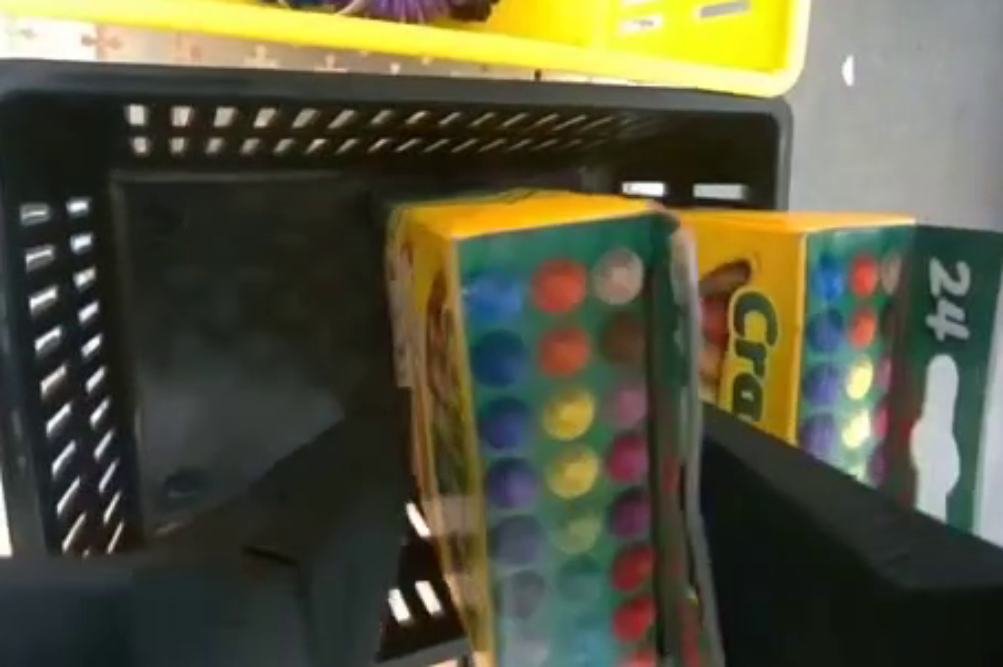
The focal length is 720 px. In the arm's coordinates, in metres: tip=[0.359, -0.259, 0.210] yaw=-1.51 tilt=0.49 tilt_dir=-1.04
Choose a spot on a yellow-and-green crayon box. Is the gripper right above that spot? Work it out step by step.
Yellow-and-green crayon box: at (551, 354)
Where the gripper would land: (548, 414)
Gap right in the picture ≈ -0.013 m
Gap up in the picture ≈ 0.016 m
Picture right, in the arm's axes = (cos(yaw), sin(yaw)) = (cos(-1.51), sin(-1.51)) = (0.061, -0.998)
Picture up, in the arm's axes = (-sin(yaw), cos(yaw)) = (0.998, 0.061)
Move = gap right × picture right + gap up × picture up = -0.013 × (0.061, -0.998) + 0.016 × (0.998, 0.061) = (0.015, 0.014) m
Goal = tip + move = (0.359, -0.259) + (0.015, 0.014) = (0.374, -0.245) m
Distance to move = √(0.015² + 0.014²) = 0.021 m
Lined up (within 0.02 m)? 0.021 ≥ 0.02, so no
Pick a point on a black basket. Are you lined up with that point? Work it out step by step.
Black basket: at (43, 224)
Where the gripper would land: (548, 414)
Gap right in the picture ≈ -0.068 m
Gap up in the picture ≈ 0.029 m
Picture right, in the arm's axes = (cos(yaw), sin(yaw)) = (cos(-1.51), sin(-1.51)) = (0.061, -0.998)
Picture up, in the arm's axes = (-sin(yaw), cos(yaw)) = (0.998, 0.061)
Move = gap right × picture right + gap up × picture up = -0.068 × (0.061, -0.998) + 0.029 × (0.998, 0.061) = (0.025, 0.070) m
Goal = tip + move = (0.359, -0.259) + (0.025, 0.070) = (0.384, -0.189) m
Distance to move = √(0.025² + 0.070²) = 0.074 m
Lined up (within 0.02 m)? 0.074 ≥ 0.02, so no
